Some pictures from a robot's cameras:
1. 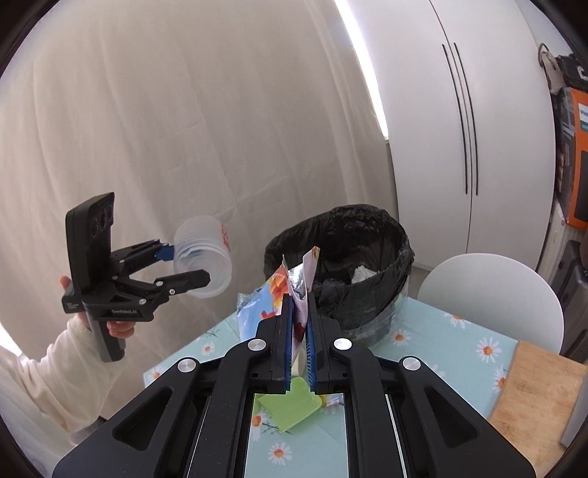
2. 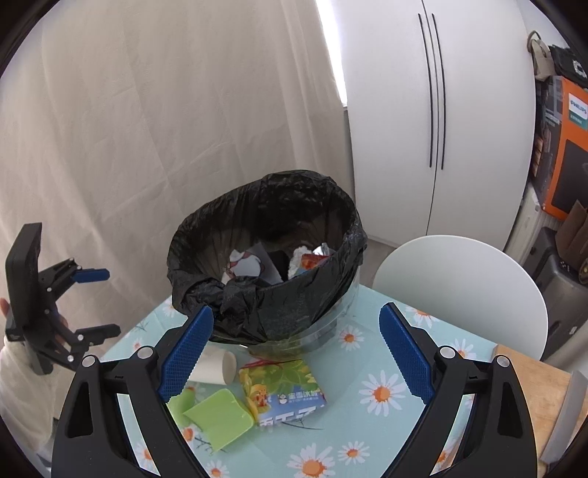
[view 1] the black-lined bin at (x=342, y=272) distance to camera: 47.1 cm
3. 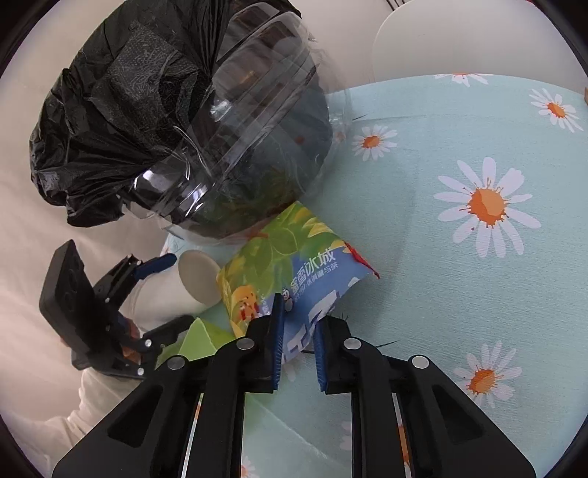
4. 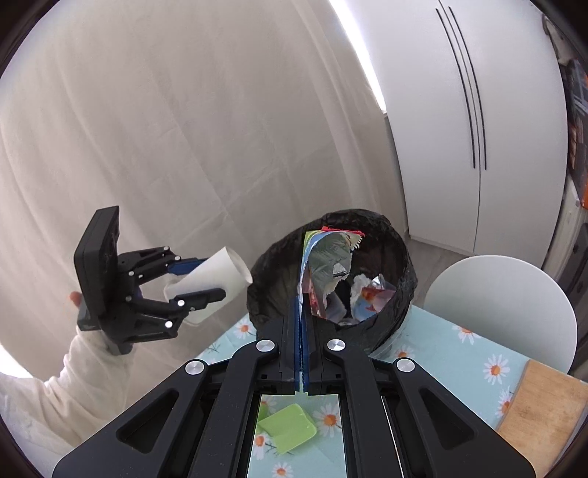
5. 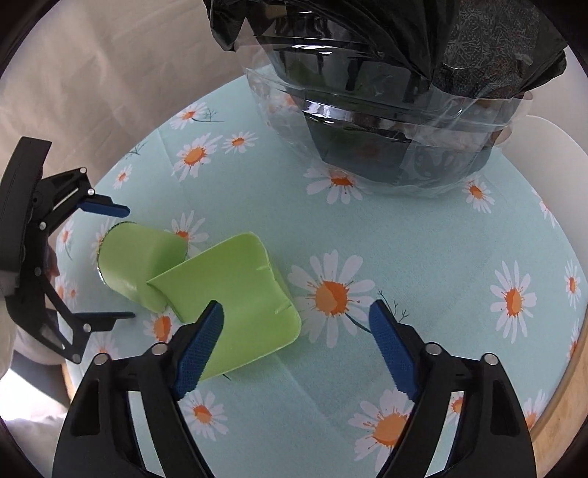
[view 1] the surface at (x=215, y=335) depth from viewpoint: 50.0 cm
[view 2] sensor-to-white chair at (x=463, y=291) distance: 31.6 cm
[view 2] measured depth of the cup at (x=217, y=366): 26.1 cm
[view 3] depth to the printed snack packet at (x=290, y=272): 12.0 cm
